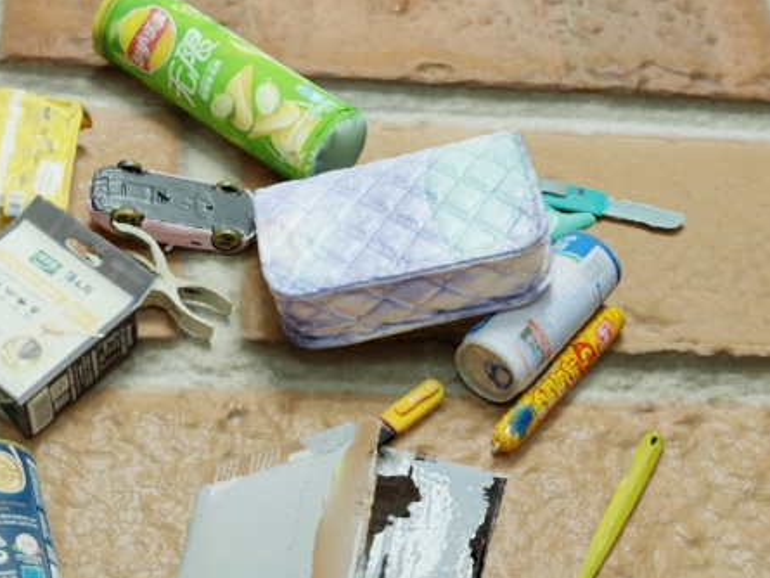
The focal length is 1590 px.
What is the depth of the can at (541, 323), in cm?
108.0
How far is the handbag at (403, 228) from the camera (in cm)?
106.9
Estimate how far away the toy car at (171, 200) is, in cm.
111.3
